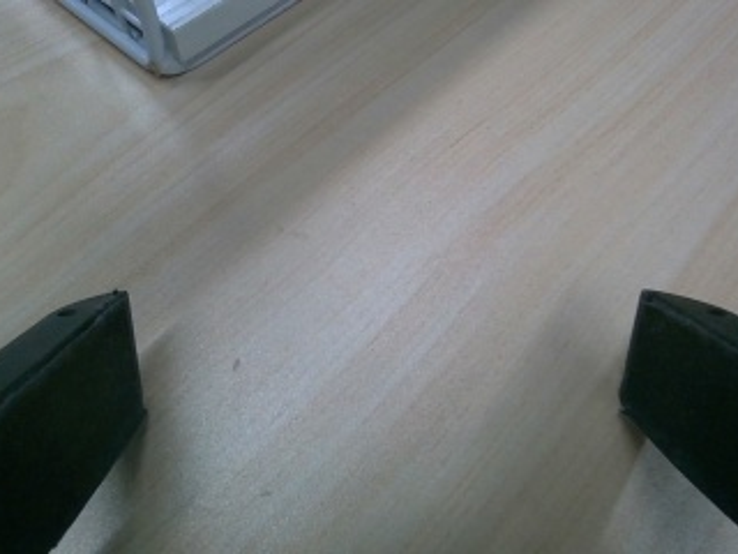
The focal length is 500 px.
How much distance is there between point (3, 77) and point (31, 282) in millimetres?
72

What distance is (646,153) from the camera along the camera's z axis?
0.143 m

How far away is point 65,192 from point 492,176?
11.3cm

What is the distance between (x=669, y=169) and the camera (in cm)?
14.0

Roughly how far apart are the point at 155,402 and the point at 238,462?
0.022 m

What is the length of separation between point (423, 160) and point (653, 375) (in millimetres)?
77

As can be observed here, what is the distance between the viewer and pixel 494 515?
100 millimetres

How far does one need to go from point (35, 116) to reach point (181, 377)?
9.5 cm

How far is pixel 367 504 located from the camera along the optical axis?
9.9cm

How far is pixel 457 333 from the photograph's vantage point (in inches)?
4.61

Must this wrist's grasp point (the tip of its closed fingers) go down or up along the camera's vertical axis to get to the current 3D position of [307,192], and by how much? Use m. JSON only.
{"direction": "up", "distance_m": 0.030}

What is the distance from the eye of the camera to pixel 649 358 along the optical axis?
87mm

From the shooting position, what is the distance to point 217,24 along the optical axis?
0.142 meters

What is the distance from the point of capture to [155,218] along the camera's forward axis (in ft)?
0.408

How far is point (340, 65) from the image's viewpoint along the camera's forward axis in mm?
151

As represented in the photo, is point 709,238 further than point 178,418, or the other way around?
point 709,238

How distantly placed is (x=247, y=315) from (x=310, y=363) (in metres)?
0.019

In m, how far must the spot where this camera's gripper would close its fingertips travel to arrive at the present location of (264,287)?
0.027

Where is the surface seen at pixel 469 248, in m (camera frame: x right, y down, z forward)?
(0.025, -0.007, 0.127)

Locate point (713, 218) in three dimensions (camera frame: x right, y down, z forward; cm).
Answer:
(8.8, -1.5, 13.5)

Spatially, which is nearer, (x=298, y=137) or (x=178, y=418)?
(x=178, y=418)

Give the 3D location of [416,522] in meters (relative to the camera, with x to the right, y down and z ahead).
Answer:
(0.009, 0.048, 0.098)

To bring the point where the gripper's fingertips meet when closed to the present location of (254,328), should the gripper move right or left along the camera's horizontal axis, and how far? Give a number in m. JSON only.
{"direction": "left", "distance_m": 0.027}

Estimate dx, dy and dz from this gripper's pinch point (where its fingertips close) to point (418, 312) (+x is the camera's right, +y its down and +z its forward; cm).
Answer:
(1.1, 0.1, 0.5)
